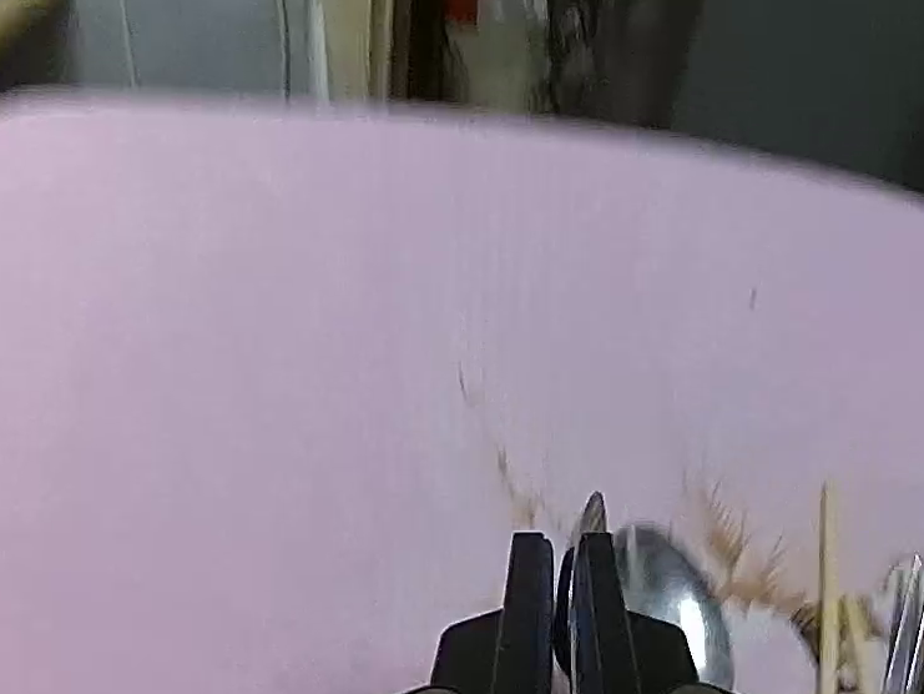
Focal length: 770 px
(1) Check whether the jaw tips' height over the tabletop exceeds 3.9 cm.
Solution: yep
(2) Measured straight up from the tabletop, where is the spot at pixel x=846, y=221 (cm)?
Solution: approximately 1.6 cm
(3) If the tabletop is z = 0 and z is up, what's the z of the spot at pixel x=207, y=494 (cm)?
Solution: approximately 0.0 cm
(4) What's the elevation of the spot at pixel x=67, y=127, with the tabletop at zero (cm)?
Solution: approximately 4.0 cm
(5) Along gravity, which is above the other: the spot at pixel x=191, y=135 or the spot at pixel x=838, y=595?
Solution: the spot at pixel x=191, y=135
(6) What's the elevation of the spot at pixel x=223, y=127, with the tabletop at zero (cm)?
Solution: approximately 3.3 cm
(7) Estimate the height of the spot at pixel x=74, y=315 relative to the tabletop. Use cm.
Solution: approximately 1.5 cm
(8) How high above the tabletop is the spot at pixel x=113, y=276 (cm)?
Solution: approximately 1.8 cm
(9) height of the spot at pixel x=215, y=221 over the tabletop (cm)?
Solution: approximately 2.1 cm
